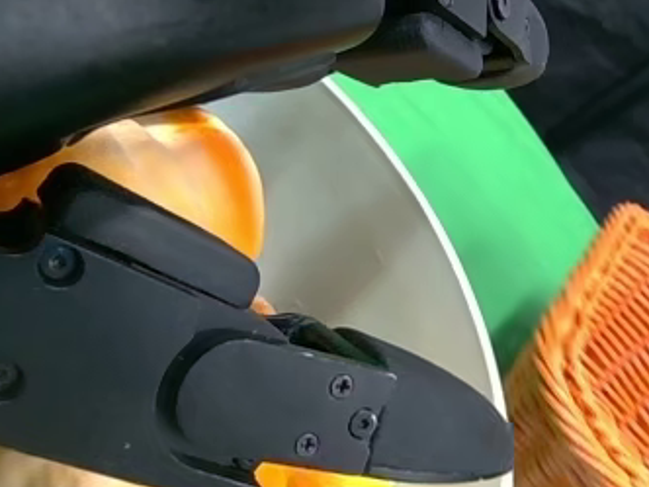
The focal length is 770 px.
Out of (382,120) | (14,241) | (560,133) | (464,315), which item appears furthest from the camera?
(560,133)

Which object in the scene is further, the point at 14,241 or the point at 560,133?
the point at 560,133

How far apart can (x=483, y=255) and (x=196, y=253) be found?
1.144 ft

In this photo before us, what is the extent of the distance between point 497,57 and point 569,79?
0.740 metres

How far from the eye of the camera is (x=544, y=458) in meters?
0.267

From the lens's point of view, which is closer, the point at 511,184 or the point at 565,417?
the point at 565,417

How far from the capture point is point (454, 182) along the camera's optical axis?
0.449 m

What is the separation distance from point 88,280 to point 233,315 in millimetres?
19

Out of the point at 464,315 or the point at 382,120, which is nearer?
the point at 464,315

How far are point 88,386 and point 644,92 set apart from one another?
804 mm

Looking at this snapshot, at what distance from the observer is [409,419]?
0.112 m

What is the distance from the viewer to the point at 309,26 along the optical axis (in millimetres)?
80

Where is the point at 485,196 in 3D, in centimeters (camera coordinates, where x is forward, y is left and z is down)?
(46.5, -9.9, -2.9)

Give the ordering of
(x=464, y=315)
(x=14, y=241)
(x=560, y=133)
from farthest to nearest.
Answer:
(x=560, y=133) → (x=464, y=315) → (x=14, y=241)

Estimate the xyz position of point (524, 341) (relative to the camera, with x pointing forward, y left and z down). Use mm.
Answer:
(409, -109, 53)

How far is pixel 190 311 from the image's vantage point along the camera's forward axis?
9.5cm

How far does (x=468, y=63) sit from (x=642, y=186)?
2.513 ft

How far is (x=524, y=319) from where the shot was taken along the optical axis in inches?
16.53

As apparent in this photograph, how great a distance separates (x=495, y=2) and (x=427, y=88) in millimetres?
361

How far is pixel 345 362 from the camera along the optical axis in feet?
0.345

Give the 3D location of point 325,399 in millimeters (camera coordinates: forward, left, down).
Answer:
(103, 0, 21)

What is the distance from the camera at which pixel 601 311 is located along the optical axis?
40.0cm

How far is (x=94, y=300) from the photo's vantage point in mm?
88
